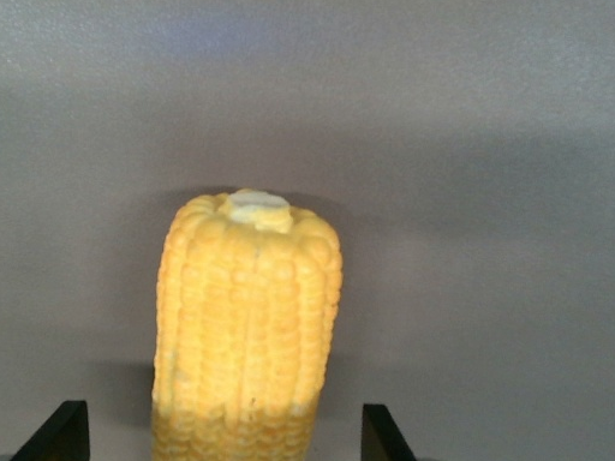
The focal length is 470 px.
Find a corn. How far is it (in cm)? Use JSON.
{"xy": [245, 328], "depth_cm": 11.5}
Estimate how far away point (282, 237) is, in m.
0.116
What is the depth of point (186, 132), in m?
0.143
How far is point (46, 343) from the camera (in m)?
0.168
